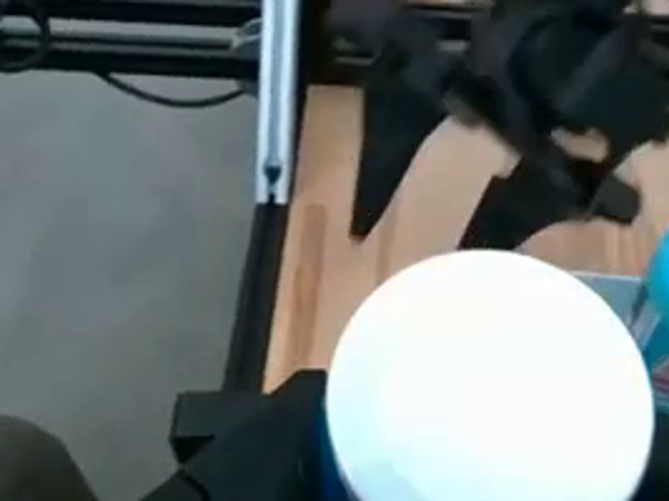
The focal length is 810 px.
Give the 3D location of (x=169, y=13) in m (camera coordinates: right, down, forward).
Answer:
(-0.117, -0.169, 0.593)

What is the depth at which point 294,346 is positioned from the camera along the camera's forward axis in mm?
445

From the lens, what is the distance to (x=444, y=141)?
0.535 m

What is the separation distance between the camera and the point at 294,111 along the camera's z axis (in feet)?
1.675

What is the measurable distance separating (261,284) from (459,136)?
0.170 meters

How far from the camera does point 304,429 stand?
0.284 ft

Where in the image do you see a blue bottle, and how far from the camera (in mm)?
(484, 429), 70 mm

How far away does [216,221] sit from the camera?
1546 millimetres

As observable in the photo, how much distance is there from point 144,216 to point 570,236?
1.182 meters

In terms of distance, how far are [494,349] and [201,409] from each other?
1.181ft

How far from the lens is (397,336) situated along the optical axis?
0.249 feet

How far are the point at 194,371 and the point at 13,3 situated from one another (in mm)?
850

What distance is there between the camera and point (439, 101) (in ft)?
1.163

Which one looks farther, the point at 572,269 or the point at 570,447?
the point at 572,269

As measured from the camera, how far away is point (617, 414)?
7.1 centimetres

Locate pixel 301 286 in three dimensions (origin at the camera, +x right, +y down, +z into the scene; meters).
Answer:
(-0.018, 0.021, 0.469)

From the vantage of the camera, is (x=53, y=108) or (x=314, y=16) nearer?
(x=314, y=16)

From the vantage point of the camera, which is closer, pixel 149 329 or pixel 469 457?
pixel 469 457
